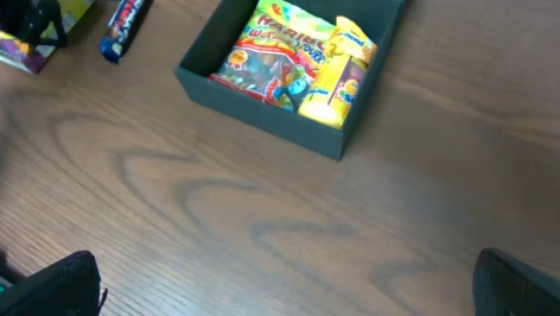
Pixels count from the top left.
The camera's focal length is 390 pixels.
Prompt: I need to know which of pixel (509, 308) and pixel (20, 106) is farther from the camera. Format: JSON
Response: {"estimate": "pixel (20, 106)"}

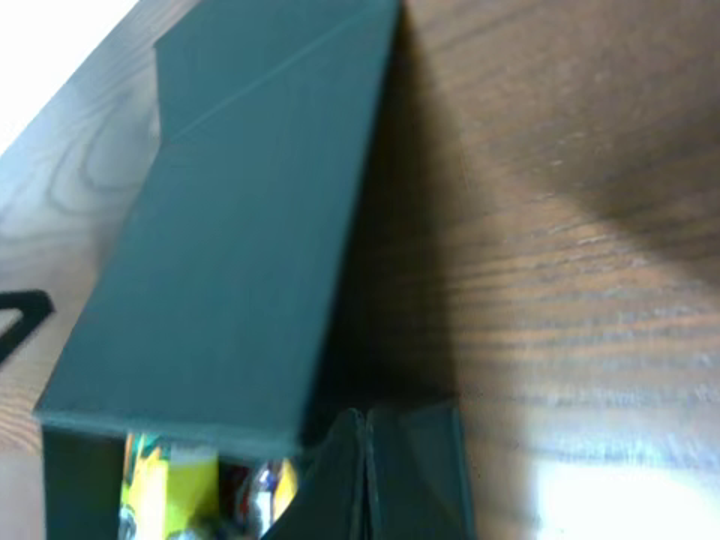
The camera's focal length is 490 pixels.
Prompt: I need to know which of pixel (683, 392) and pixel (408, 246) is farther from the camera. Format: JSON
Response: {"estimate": "pixel (408, 246)"}

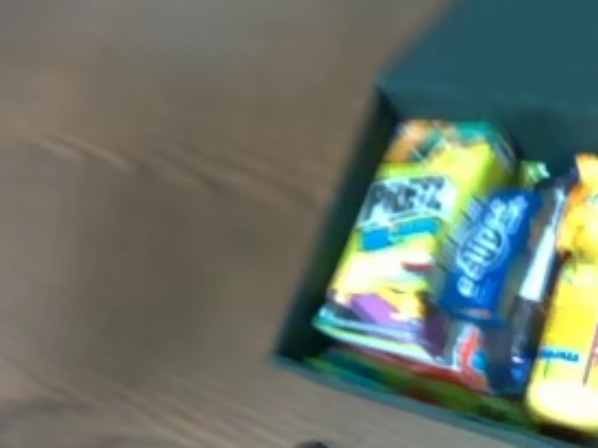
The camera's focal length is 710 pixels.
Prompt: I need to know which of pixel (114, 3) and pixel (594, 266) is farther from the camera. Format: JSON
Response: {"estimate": "pixel (114, 3)"}

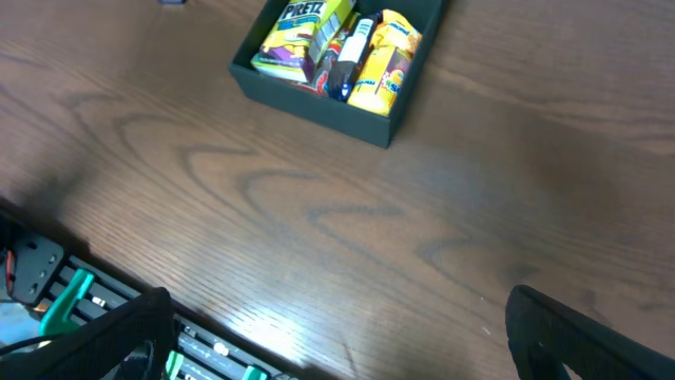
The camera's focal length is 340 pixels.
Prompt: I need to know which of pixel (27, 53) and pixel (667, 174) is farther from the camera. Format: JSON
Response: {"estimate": "pixel (27, 53)"}

